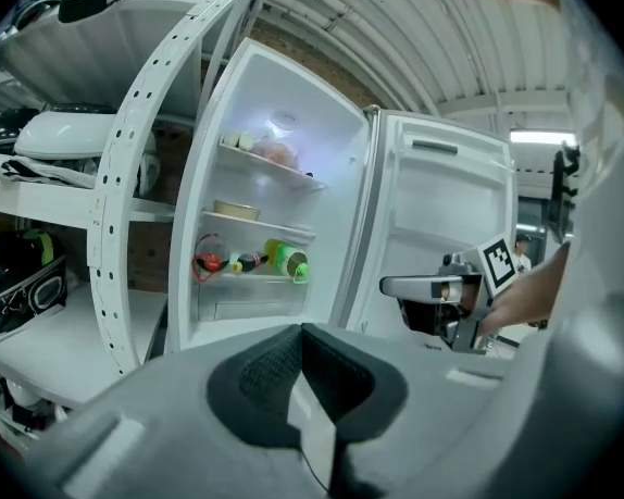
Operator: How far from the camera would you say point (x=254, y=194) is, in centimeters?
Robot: 72.5 centimeters
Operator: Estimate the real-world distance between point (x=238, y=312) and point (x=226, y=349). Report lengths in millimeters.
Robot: 474 millimeters
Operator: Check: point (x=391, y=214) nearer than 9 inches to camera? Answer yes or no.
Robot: No
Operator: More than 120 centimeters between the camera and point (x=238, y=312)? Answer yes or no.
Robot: No
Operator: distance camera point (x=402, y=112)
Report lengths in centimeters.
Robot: 39.9 centimeters
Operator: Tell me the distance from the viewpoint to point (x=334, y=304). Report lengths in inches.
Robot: 20.7 inches
